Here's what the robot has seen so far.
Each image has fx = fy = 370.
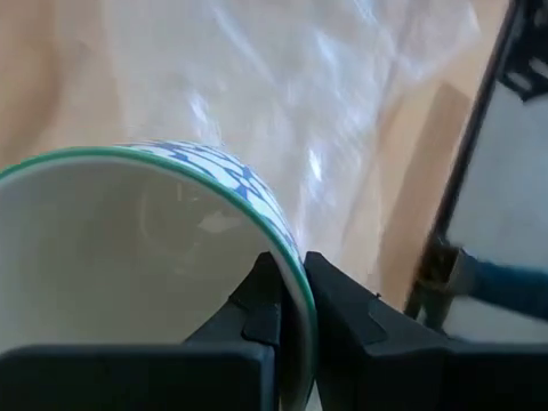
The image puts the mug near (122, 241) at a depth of 134 mm.
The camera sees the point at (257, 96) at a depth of 367 mm.
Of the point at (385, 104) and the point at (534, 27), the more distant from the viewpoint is the point at (534, 27).
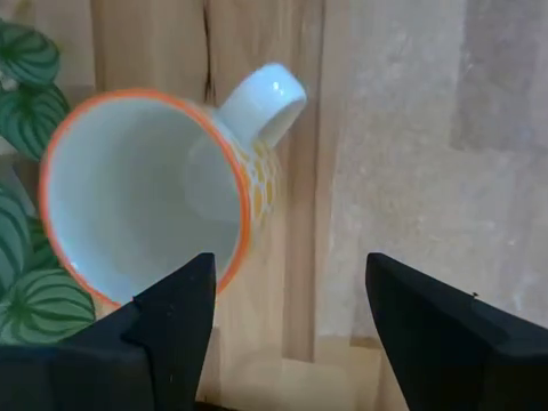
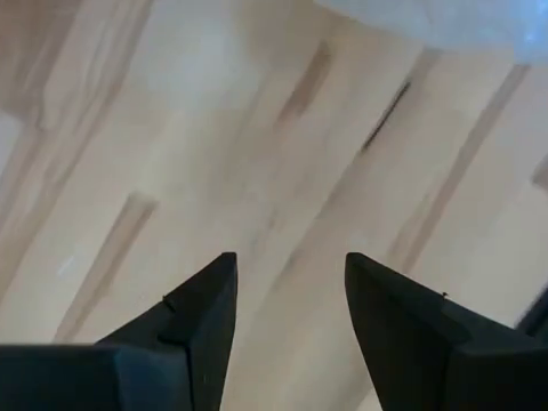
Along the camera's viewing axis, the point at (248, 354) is 213 mm out.
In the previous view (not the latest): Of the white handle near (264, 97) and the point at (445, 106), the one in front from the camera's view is the white handle near (264, 97).
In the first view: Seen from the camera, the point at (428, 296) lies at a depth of 375 mm.
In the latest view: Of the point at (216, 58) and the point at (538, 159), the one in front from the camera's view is the point at (216, 58).
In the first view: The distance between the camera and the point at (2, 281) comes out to 103 mm.
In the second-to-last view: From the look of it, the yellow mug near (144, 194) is 196 mm from the camera.
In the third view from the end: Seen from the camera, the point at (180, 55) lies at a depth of 351 mm.
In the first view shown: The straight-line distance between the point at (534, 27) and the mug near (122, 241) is 667 mm.
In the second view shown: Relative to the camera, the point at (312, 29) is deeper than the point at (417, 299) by 126 mm.
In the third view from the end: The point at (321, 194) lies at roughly 374 mm from the camera.
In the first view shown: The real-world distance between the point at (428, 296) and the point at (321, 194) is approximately 148 mm.
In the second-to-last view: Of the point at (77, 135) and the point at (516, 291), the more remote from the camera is the point at (516, 291).
